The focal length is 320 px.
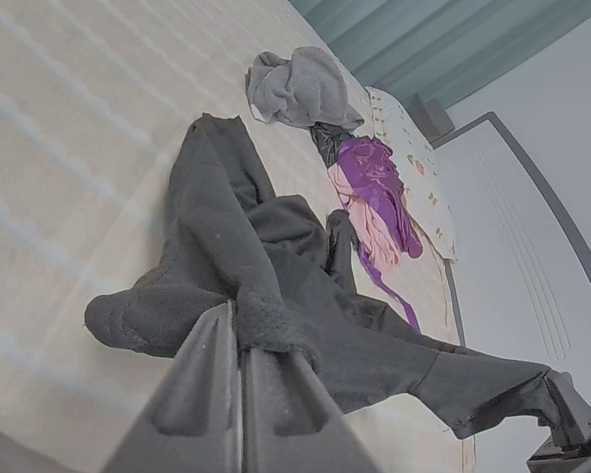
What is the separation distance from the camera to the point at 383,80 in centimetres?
162.9

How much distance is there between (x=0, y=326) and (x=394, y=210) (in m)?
0.633

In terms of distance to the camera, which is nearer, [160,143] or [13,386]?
[13,386]

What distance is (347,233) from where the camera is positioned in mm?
535

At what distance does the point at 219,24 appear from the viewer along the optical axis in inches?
20.15

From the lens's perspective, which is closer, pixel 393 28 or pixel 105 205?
pixel 105 205

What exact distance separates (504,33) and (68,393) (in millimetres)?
2058

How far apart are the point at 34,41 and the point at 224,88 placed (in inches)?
11.32

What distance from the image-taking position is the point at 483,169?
122.0 centimetres

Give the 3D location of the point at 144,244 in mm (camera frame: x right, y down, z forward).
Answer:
(-133, 12, 267)

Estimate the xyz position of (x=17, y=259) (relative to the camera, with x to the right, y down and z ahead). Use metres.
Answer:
(-0.191, 0.028, 0.174)

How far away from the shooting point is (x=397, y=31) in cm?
138.9

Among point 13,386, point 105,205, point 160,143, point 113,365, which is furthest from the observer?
point 160,143

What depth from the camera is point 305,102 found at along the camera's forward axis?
54.7 cm

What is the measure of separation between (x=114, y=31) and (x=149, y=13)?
0.099 meters

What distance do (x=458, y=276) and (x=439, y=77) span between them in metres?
1.159

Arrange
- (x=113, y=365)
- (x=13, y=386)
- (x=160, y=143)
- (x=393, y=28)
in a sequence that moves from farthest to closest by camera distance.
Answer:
1. (x=393, y=28)
2. (x=160, y=143)
3. (x=113, y=365)
4. (x=13, y=386)

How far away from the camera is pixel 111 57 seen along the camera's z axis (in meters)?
0.282

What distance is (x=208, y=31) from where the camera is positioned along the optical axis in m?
0.471

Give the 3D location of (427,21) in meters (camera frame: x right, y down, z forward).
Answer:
(0.727, -1.037, 1.332)

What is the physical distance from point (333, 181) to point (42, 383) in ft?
1.866

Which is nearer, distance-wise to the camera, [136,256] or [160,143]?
[136,256]

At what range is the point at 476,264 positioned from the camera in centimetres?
103.2
